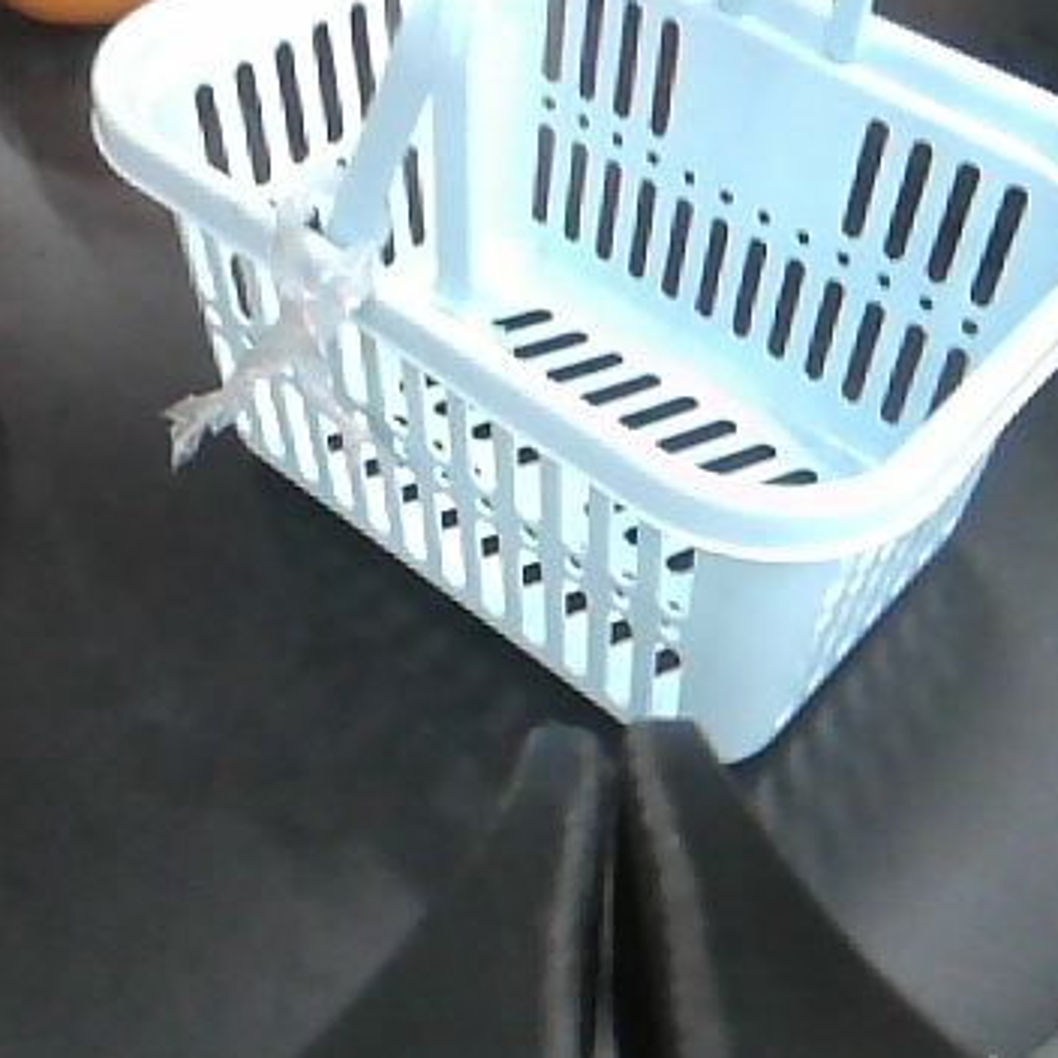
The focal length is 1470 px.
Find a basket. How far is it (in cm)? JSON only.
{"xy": [629, 275], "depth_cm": 55.7}
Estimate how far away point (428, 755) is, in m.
0.44
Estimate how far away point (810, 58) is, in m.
0.46
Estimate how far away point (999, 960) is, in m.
0.41
